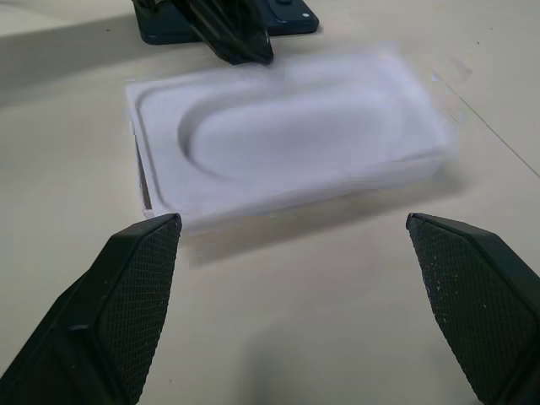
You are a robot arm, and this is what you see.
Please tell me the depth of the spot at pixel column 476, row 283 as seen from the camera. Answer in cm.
7.0

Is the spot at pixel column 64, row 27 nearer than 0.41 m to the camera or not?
yes

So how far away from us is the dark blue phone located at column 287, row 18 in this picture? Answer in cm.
30.1

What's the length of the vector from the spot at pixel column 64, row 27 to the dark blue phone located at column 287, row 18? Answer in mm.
197

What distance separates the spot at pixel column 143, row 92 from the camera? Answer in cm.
19.2

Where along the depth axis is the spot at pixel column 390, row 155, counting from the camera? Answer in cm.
18.9

